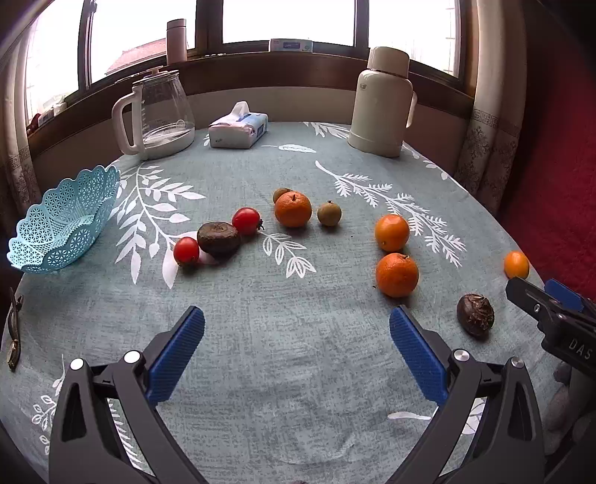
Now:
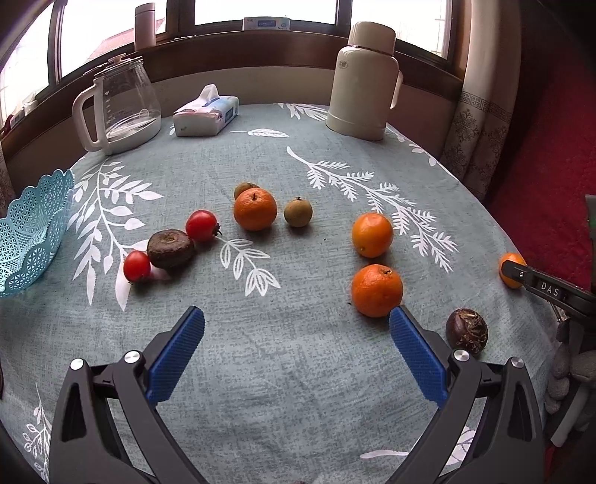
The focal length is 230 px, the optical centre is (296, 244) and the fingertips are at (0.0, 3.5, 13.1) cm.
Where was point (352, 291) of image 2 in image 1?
[376, 274]
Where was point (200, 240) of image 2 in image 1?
[245, 233]
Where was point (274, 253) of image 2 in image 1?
[310, 245]
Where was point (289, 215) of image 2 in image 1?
[322, 215]
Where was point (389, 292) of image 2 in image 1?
[407, 272]
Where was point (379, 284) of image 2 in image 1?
[399, 266]
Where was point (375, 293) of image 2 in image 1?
[396, 274]
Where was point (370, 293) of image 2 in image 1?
[392, 274]
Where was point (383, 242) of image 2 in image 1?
[401, 239]
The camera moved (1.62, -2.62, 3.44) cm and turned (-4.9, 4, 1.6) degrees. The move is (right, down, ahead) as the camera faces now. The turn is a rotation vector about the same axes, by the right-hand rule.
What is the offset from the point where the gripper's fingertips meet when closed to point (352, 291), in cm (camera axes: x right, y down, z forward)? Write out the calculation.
Same point in image 1: (376, 274)
Lens distortion: small
Without the rotation = (376, 274) rotated by (4.9, -4, -1.6) degrees = (358, 252)
Disparity in y = 252 - 291 = -39 px
Pixels from centre = 252 - 244 = 8 px
Depth = (focal length × move down - pixels from centre × move ahead) / disparity = (230 × (-2.62) - 8 × 3.44) / (-39) = (-602.6 - 27.52) / (-39) = -630.12 / (-39) = 16.2 cm
Right of the camera ≈ 4.1 cm
Down from the camera ≈ 3.5 cm
From the fingertips = (right, down, depth) - fingertips = (4.1, 3.5, 16.2) - (0.0, 3.5, 13.1) = (4.1, 0.0, 3.1) cm
Between the fingers? no
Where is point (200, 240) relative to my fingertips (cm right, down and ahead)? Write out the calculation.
Same point in image 1: (245, 233)
Lens distortion: too large to triangulate
Depth by eye ≈ 19.0 cm
Right of the camera ≈ -8.4 cm
Down from the camera ≈ -0.3 cm
From the fingertips = (right, down, depth) - fingertips = (-8.4, -0.3, 19.0) - (0.0, 3.5, 13.1) = (-8.4, -3.8, 5.9) cm
Between the fingers? no
